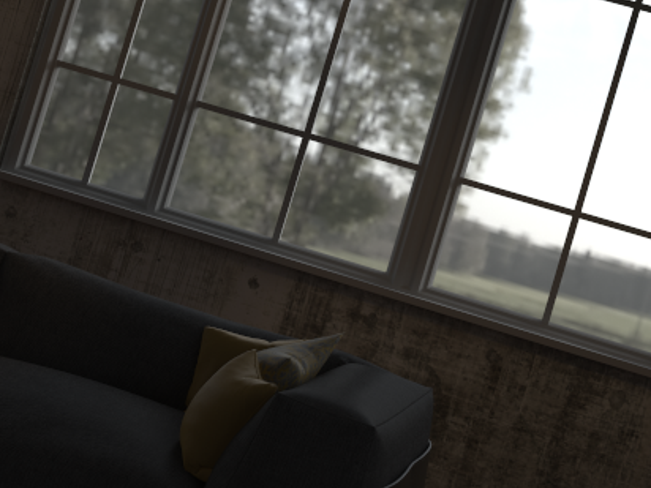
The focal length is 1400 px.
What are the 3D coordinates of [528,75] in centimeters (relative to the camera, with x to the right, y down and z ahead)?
(97, -81, 666)

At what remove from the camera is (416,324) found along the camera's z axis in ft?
21.8

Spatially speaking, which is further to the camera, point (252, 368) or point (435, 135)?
point (435, 135)

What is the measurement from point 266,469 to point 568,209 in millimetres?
3642

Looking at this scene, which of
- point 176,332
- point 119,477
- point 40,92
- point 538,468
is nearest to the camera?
point 119,477

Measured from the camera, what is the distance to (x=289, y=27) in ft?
22.5

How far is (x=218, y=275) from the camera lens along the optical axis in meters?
6.81

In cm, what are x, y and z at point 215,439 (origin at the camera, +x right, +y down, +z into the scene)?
(-27, 48, 348)

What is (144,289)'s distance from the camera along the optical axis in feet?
22.5

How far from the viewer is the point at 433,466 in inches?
261

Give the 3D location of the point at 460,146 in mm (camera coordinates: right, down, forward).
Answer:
(647, -470, 6671)

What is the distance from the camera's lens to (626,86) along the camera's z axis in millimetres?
6586

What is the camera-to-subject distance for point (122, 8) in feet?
22.9

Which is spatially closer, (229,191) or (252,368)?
(252,368)

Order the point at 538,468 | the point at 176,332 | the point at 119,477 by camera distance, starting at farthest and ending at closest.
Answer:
the point at 538,468 > the point at 176,332 > the point at 119,477

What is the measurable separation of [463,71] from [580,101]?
58 centimetres

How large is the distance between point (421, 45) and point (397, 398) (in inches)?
125

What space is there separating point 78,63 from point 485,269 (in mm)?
2278

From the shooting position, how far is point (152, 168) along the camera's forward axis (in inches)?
274

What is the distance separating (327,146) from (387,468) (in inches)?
139

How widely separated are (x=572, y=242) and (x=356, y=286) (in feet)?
3.44

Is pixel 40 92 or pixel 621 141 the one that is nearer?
pixel 621 141

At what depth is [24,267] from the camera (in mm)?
4439
